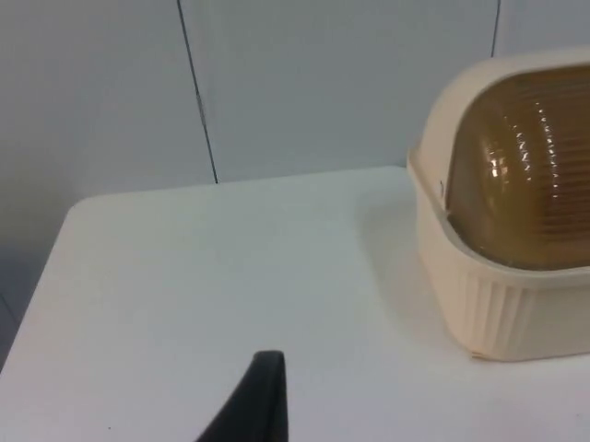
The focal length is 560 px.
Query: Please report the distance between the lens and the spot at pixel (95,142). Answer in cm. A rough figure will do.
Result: 80 cm.
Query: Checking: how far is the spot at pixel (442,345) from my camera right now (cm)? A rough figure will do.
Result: 57 cm.
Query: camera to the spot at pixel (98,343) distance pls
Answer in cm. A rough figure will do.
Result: 61 cm.
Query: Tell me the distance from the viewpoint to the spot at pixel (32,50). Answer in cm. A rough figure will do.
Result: 71 cm.
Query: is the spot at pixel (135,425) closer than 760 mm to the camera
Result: Yes.
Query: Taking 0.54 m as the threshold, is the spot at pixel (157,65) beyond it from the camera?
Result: Yes.
